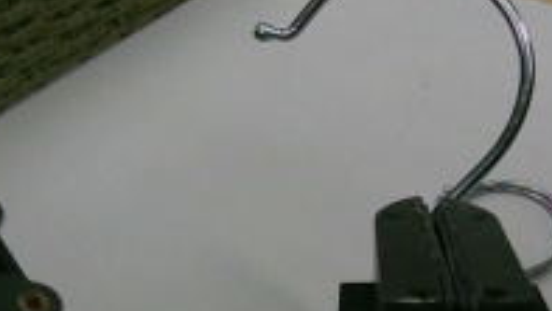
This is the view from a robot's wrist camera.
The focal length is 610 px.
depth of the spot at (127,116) Around 32.2 cm.
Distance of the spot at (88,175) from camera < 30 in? Yes.
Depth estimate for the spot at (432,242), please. I'd say 9.0 cm.
